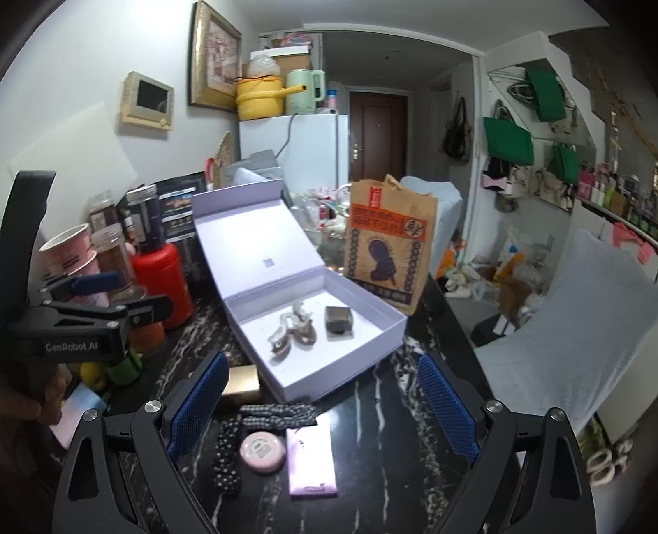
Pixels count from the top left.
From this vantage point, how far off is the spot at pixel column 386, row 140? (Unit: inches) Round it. Approximately 133 in.
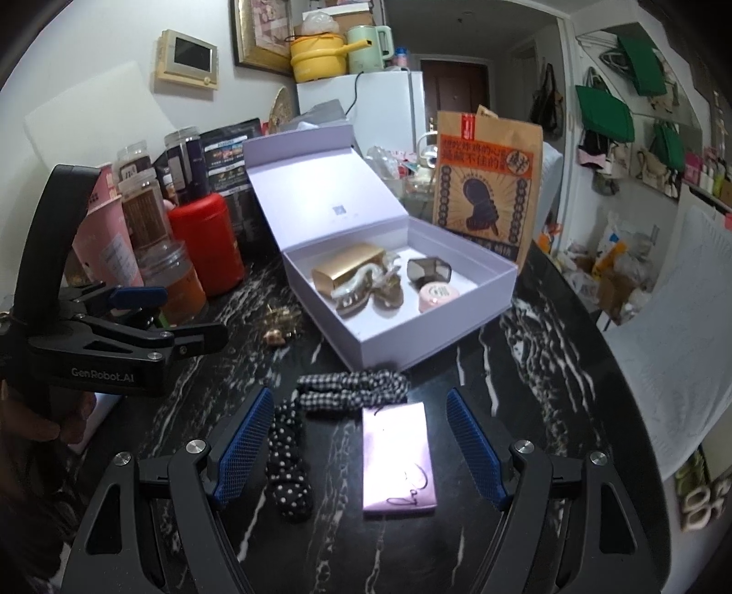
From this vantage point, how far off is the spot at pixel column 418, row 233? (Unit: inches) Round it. Approximately 17 in.
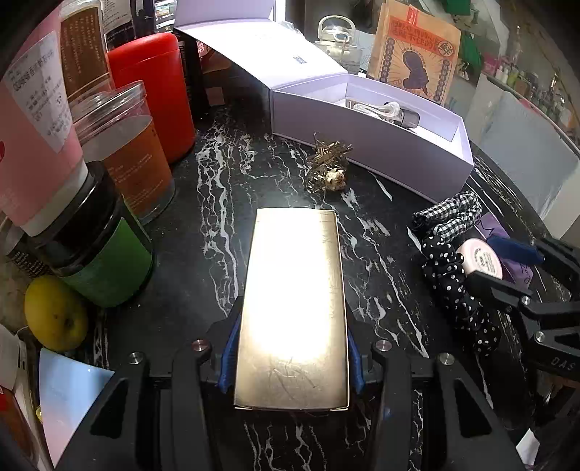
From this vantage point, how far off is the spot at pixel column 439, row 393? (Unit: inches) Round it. Approximately 2 in.
